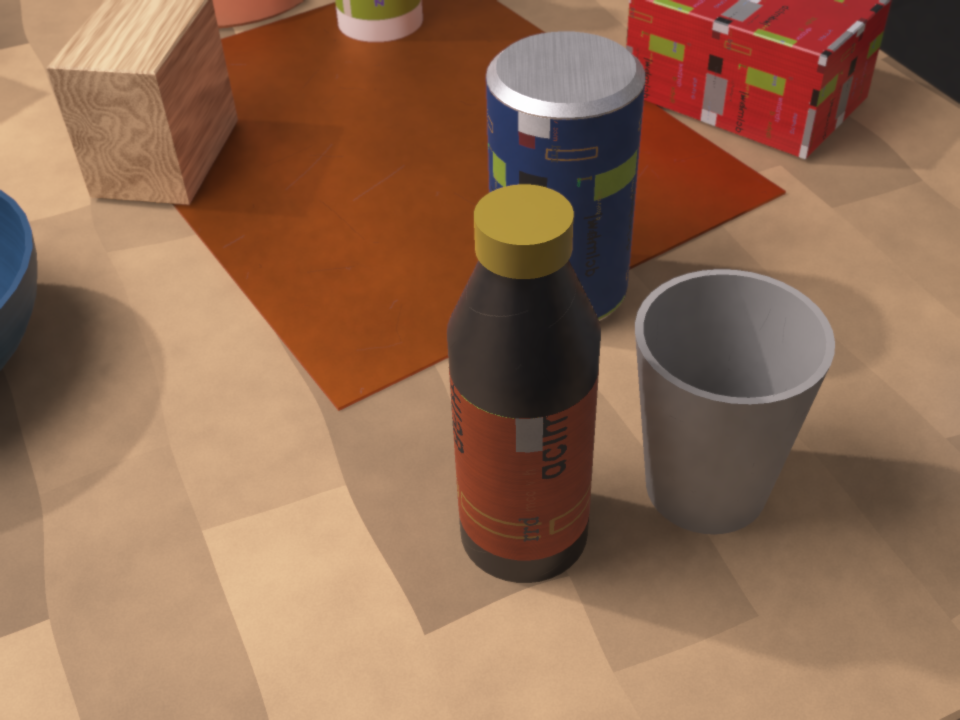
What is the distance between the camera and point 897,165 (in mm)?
611

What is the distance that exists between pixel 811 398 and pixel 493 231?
0.136 meters

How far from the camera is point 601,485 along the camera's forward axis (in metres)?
0.457

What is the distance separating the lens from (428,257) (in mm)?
563

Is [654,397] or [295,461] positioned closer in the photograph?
[654,397]

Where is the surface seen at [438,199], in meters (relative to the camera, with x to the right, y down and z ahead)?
(-0.022, -0.087, 0.598)

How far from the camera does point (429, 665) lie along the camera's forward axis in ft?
1.312

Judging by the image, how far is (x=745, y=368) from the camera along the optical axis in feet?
1.441

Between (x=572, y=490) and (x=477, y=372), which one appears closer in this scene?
(x=477, y=372)

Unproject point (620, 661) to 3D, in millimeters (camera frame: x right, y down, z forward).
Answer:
(51, 109, 399)

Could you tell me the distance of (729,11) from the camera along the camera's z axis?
60.6 centimetres

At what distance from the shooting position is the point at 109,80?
0.550m

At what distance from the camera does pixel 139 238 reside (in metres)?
0.584

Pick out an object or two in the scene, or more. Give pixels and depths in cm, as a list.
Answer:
- block (145, 98): 55.5 cm
- bottle (524, 389): 34.9 cm

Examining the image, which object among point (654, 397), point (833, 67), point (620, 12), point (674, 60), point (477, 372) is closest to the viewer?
point (477, 372)

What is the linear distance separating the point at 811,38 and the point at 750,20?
35 mm

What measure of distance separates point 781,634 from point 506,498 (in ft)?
0.377

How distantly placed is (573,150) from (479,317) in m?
0.130
